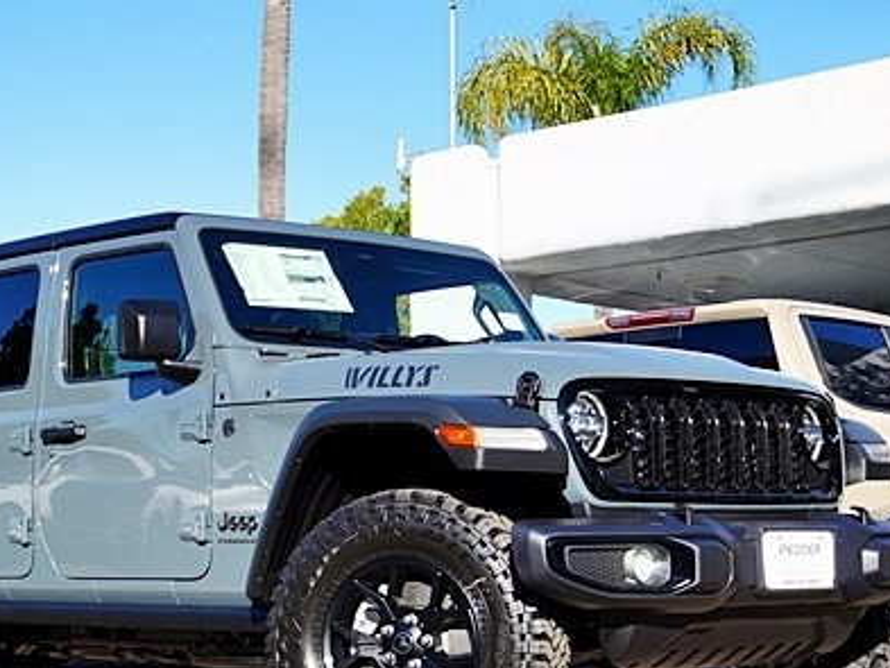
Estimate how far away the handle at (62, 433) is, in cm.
666.9
